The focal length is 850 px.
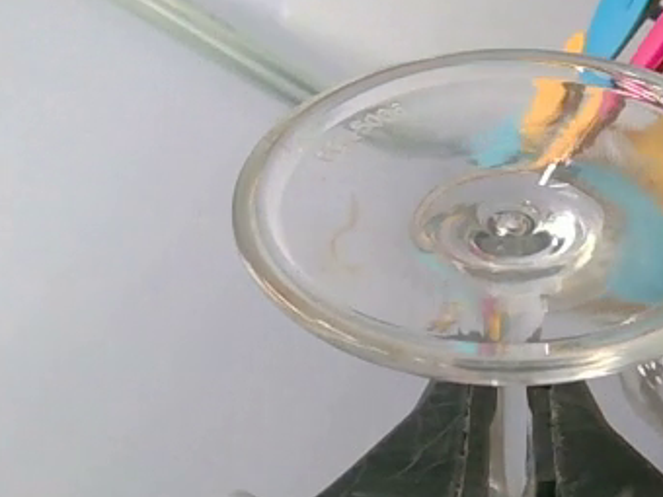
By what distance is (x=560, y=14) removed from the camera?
0.709m

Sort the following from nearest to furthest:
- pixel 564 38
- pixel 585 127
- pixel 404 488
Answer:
1. pixel 404 488
2. pixel 585 127
3. pixel 564 38

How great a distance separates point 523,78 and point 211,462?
2.391ft

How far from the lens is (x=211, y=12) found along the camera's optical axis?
953 mm

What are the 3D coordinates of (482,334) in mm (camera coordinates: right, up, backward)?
(17, -10, -93)

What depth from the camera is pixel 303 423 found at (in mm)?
832

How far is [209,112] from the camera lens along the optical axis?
94.5 centimetres

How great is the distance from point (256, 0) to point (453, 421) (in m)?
0.845

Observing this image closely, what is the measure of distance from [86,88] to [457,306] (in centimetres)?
88.6

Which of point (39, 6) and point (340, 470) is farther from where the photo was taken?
point (39, 6)

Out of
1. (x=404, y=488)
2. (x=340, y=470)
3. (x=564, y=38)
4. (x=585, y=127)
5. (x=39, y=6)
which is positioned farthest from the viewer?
(x=39, y=6)

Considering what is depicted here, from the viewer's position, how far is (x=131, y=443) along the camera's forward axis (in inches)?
31.52

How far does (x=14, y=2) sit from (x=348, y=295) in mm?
947

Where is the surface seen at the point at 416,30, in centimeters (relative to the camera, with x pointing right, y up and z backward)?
(8.3, 20.8, -81.5)

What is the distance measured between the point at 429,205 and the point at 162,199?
80.6 centimetres

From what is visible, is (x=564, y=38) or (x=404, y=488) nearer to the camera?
(x=404, y=488)

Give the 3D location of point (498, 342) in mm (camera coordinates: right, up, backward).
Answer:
(19, -10, -92)

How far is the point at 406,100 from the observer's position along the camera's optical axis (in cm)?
12.4

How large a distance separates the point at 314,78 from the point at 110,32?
0.212 m

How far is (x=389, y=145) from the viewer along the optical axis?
0.119m

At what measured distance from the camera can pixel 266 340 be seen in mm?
858

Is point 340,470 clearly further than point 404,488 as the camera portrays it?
Yes

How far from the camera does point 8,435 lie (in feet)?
2.586
